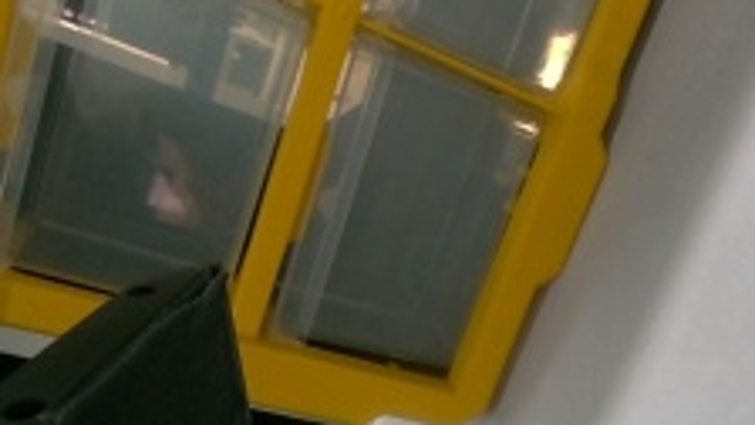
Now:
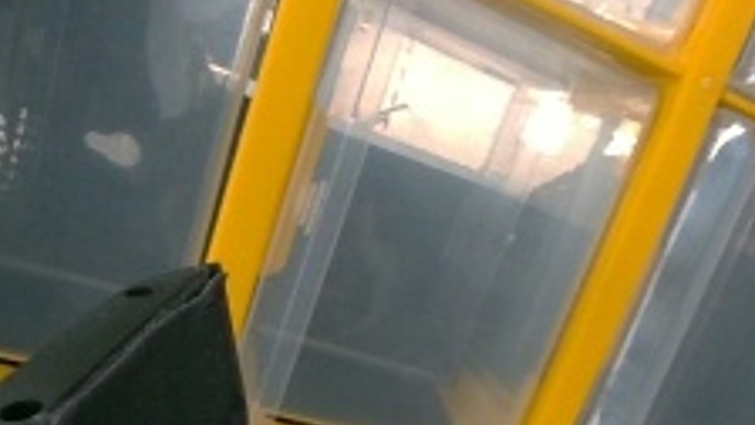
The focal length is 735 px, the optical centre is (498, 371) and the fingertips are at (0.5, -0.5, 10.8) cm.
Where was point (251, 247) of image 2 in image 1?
out of view
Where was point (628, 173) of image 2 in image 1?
[294, 83]
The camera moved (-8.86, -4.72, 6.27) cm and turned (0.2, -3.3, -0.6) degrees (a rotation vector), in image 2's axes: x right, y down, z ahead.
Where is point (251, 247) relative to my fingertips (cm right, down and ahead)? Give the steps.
In image 1: out of view, so can't triangulate
Depth ≈ 16.6 cm
Right of the camera = (x - centre x) × depth / focal length = (251 - 498) × 16.6 / 735 = -5.6 cm
Down from the camera = (y - centre y) × depth / focal length = (247 - 371) × 16.6 / 735 = -2.8 cm
Offset = (right, down, depth) - fingertips = (-5.6, -2.8, 16.6) - (0.5, -0.5, 10.8) = (-6.1, -2.3, 5.8) cm
Would closing now pinch that exact spot? no
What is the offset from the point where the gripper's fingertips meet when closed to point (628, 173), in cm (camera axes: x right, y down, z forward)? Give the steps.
In image 1: (294, 83)
Lens distortion: small
With the camera's turn undone = (294, 83) rotated by (-0.2, 3.3, 0.6) degrees = (342, 88)
Disparity in x = 342 - 628 = -286 px
Pixels from centre = 342 - 498 = -156 px
Depth = (focal length × move right - pixels from centre × move ahead) / disparity = (735 × (-8.86) - (-156) × 6.27) / (-286) = (-6512.1 - (-978.12)) / (-286) = -5533.98 / (-286) = 19.3 cm
Right of the camera = (x - centre x) × depth / focal length = (628 - 498) × 19.3 / 735 = 3.4 cm
Down from the camera = (y - centre y) × depth / focal length = (173 - 371) × 19.3 / 735 = -5.2 cm
Offset = (right, down, depth) - fingertips = (3.4, -5.2, 19.3) - (0.5, -0.5, 10.8) = (2.9, -4.7, 8.5) cm
Would closing now pinch that exact spot? no
